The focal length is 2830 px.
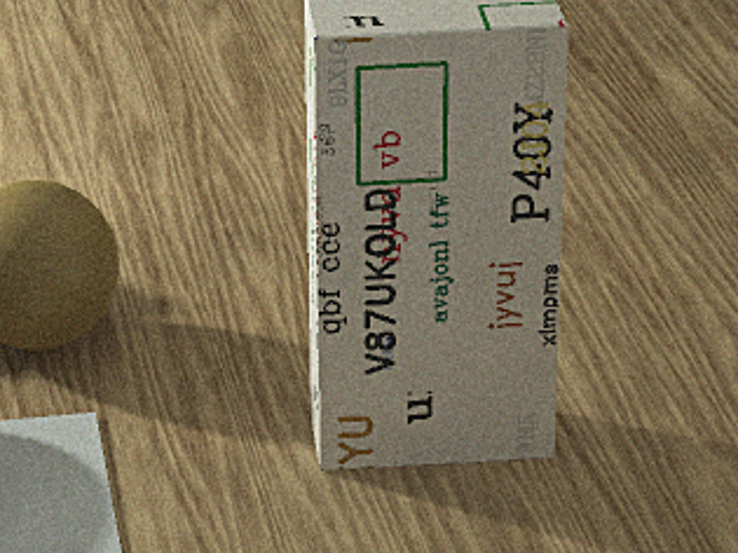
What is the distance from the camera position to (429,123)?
38.23 inches

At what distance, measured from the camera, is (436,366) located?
3.330ft

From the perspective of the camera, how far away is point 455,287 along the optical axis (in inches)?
39.41

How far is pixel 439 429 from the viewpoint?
1027 mm

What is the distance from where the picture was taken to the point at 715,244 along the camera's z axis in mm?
1191

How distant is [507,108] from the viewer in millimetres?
972

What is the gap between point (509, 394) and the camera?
3.358 feet

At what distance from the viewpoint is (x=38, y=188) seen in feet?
3.575

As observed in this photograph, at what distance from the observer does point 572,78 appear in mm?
1347
